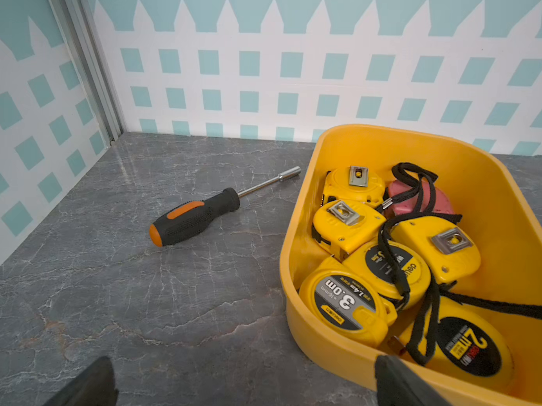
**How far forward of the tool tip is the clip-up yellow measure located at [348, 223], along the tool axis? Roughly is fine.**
0.15 m ahead.

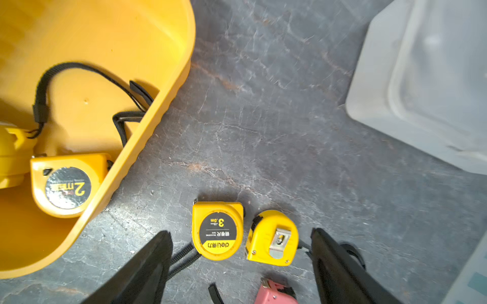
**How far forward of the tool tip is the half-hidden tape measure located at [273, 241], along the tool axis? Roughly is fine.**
0.07 m ahead.

